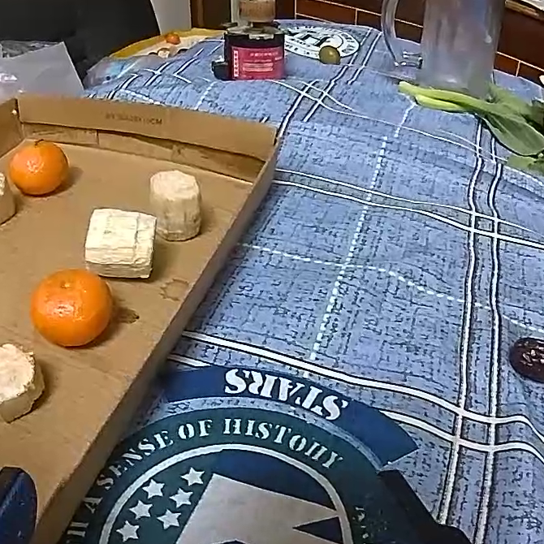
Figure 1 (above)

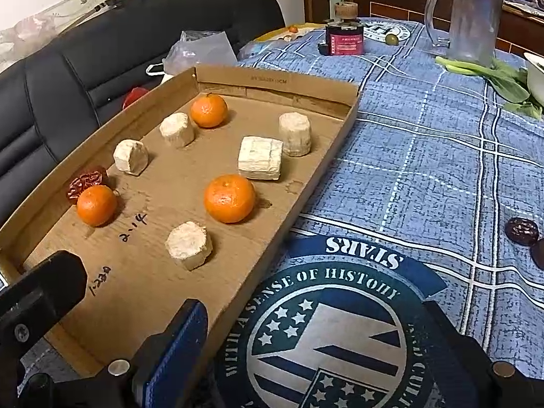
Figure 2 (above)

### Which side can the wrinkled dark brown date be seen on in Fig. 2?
right

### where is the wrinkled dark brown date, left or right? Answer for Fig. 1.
right

